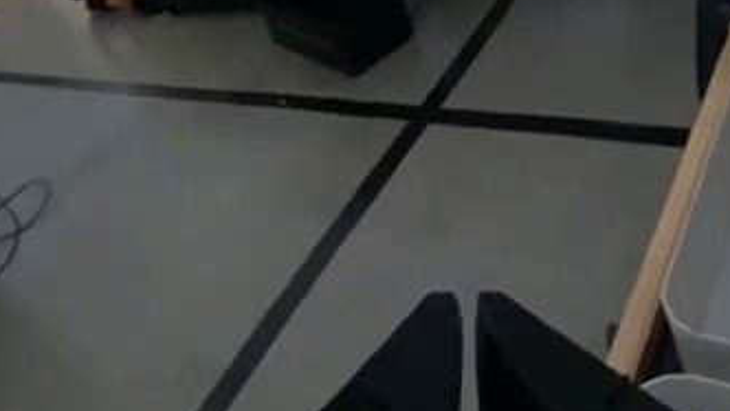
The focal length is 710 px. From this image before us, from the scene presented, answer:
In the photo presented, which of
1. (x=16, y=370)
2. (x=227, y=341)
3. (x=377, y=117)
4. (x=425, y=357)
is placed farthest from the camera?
(x=377, y=117)

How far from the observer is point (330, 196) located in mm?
1946

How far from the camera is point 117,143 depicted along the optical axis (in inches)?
101.12

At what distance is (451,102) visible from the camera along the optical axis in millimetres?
2066

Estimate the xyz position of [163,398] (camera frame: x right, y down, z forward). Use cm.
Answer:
(-45.3, 43.9, 164.1)

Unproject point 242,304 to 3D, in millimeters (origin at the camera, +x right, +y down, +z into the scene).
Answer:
(-296, 243, 1768)

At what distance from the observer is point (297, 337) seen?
1.628 meters

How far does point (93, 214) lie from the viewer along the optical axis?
2.290m

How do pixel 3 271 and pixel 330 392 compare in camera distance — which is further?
pixel 3 271

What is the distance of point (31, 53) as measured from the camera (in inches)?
136.11

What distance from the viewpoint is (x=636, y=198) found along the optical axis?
1.560 m

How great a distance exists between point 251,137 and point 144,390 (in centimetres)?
90.3

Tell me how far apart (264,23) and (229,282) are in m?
1.364

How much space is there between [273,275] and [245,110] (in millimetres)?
818

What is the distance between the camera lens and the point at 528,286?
1495 mm

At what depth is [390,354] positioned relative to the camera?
3.21 inches

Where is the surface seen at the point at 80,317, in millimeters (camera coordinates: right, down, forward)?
(-759, 301, 1953)

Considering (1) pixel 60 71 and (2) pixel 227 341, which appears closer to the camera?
(2) pixel 227 341

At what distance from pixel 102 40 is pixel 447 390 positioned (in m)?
3.524

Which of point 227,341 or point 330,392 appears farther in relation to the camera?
point 227,341

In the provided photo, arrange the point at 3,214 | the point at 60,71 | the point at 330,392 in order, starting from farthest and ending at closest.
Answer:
1. the point at 60,71
2. the point at 3,214
3. the point at 330,392

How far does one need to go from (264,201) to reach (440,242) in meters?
0.589

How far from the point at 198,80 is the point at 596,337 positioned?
187.0cm
